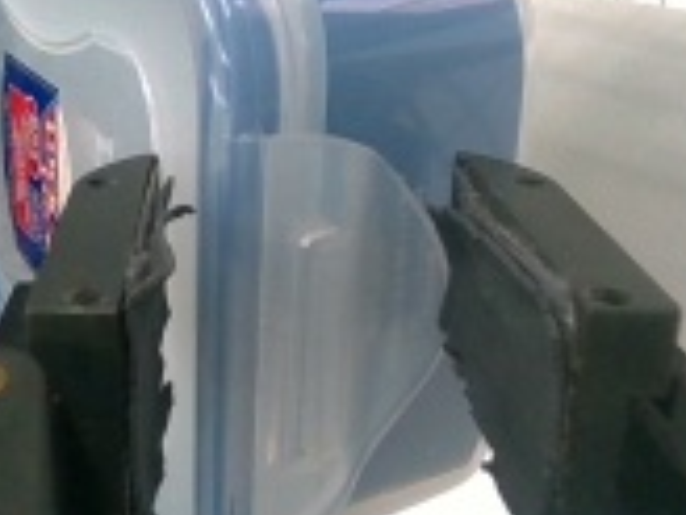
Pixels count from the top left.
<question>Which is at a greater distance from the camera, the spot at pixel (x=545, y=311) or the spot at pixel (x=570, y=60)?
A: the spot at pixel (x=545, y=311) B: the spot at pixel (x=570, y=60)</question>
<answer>B: the spot at pixel (x=570, y=60)</answer>
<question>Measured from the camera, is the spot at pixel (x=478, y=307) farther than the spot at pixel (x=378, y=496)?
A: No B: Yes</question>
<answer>A: No</answer>
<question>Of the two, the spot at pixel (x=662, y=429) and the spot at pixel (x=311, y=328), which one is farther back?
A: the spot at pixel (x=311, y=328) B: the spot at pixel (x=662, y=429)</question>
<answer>A: the spot at pixel (x=311, y=328)</answer>
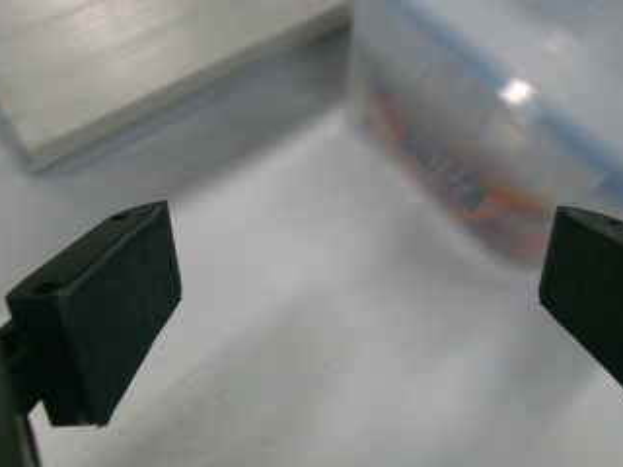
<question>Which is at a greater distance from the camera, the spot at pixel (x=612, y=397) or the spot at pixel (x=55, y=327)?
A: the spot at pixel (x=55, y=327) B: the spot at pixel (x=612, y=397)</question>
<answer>B: the spot at pixel (x=612, y=397)</answer>
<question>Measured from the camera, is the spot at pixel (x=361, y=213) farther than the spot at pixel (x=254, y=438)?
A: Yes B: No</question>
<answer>A: Yes</answer>
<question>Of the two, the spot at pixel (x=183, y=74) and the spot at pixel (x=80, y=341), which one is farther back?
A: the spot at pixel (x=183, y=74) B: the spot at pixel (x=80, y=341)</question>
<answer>A: the spot at pixel (x=183, y=74)</answer>
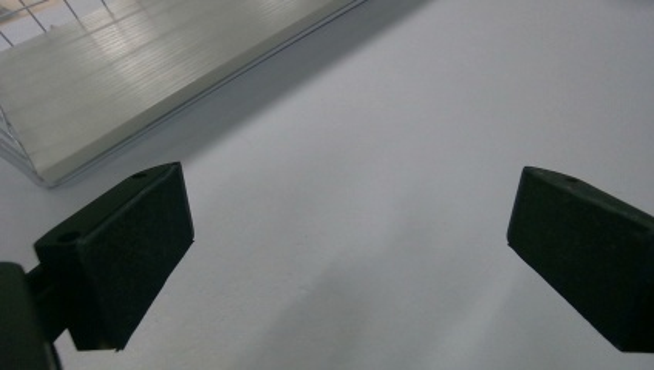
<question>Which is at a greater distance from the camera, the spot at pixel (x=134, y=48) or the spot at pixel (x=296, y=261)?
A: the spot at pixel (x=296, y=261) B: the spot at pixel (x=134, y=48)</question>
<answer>B: the spot at pixel (x=134, y=48)</answer>
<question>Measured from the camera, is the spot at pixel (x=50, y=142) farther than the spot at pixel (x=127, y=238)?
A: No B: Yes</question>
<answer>B: Yes</answer>
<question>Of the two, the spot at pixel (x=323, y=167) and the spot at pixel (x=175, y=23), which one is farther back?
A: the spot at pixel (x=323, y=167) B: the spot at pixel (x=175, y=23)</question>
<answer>B: the spot at pixel (x=175, y=23)</answer>
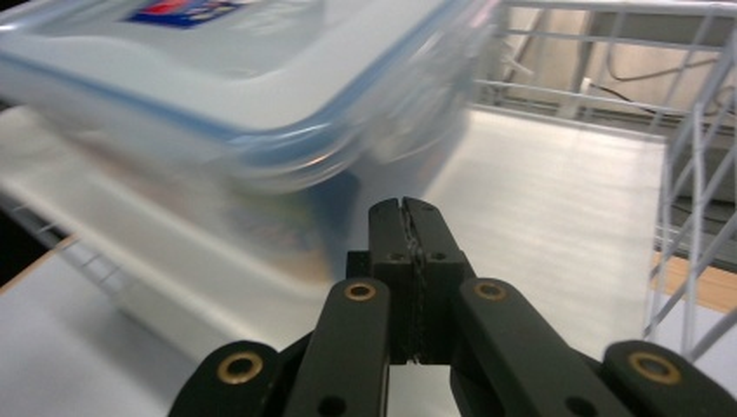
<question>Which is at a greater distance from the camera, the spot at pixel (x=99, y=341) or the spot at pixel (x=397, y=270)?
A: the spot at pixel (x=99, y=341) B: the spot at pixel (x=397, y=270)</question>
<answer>A: the spot at pixel (x=99, y=341)</answer>
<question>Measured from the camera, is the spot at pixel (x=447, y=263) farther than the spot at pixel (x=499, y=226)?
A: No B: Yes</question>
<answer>A: No</answer>
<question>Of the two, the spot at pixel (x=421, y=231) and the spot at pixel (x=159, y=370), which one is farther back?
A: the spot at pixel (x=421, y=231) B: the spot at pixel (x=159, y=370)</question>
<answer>B: the spot at pixel (x=159, y=370)</answer>
